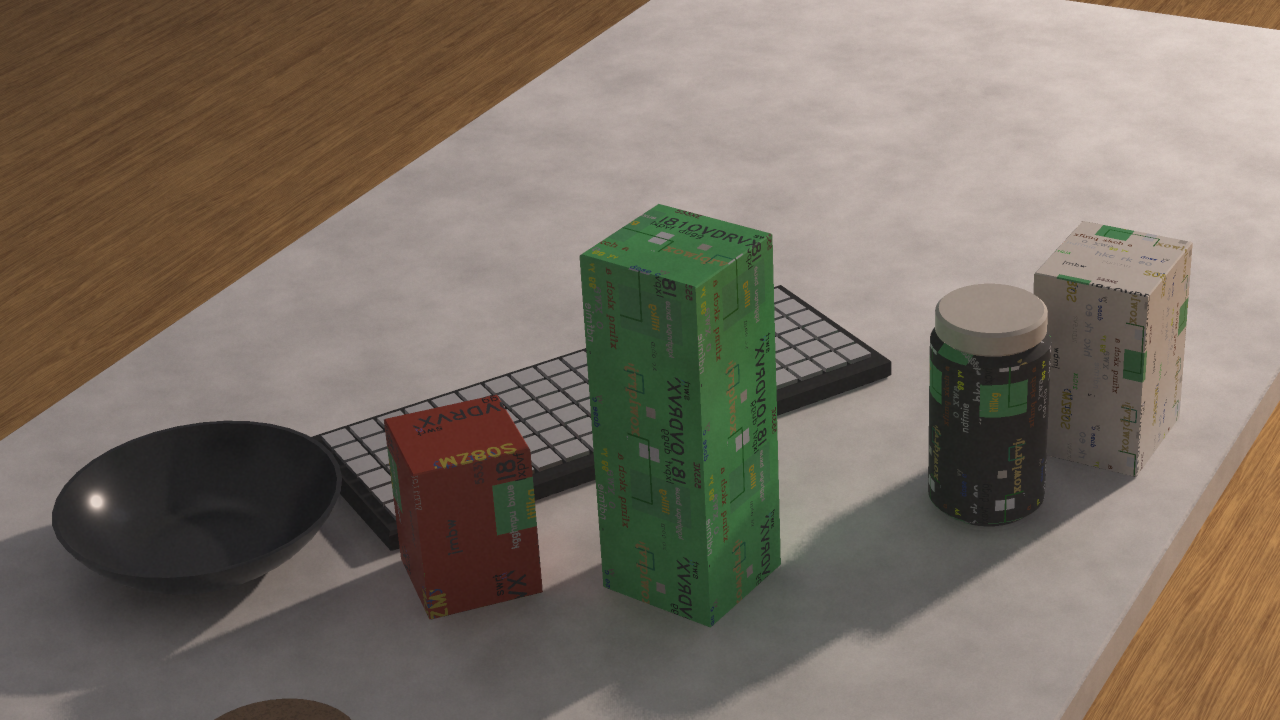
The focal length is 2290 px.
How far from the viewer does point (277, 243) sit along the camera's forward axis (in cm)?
313.3

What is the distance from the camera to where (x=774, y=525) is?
1.289 meters

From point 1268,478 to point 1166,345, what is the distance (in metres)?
1.202

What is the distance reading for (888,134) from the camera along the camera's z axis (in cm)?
182.1

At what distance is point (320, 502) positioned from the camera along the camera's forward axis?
1349 millimetres

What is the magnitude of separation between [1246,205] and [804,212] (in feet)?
1.062

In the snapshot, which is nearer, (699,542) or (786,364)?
(699,542)

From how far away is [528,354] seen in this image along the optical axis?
1.539 metres

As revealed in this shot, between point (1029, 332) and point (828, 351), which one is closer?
point (1029, 332)

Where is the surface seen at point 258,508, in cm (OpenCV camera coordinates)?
(-23.0, 9.0, 138.0)

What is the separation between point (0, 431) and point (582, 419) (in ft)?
4.890

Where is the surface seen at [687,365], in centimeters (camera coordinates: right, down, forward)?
(2.5, 0.3, 118.1)

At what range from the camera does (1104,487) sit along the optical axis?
4.465 ft

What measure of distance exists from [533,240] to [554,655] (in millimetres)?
510

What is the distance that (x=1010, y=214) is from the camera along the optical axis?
1.685 meters

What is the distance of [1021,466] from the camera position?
1308 millimetres

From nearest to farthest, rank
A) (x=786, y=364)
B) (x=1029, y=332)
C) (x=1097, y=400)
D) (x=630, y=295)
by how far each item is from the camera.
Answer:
1. (x=630, y=295)
2. (x=1029, y=332)
3. (x=1097, y=400)
4. (x=786, y=364)
